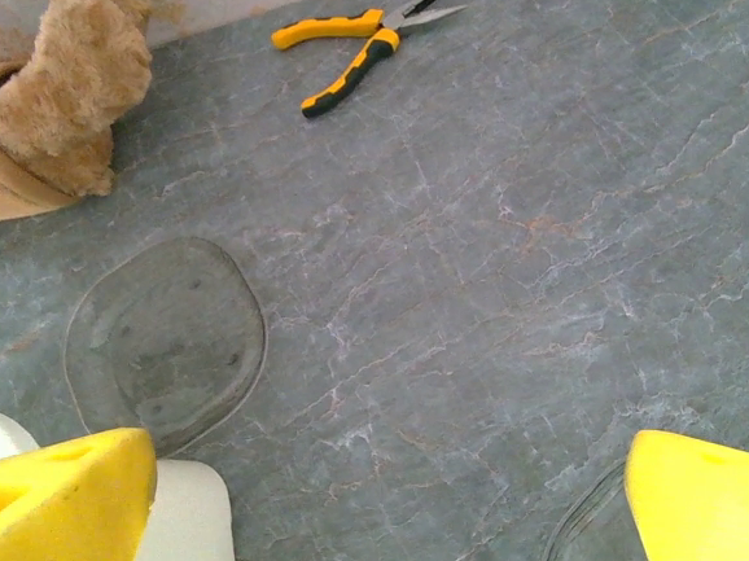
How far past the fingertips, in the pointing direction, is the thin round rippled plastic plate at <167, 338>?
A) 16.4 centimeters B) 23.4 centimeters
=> B) 23.4 centimeters
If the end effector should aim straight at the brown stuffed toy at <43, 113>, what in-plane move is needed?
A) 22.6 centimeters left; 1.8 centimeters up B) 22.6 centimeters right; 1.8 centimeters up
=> A) 22.6 centimeters left; 1.8 centimeters up
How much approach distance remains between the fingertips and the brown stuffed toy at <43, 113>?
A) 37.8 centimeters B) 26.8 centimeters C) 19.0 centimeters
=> B) 26.8 centimeters
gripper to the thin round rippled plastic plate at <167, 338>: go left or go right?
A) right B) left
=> B) left
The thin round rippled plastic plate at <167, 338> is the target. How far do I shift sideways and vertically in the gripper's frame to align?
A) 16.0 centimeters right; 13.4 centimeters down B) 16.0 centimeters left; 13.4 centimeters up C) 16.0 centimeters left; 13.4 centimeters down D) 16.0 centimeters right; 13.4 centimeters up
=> C) 16.0 centimeters left; 13.4 centimeters down
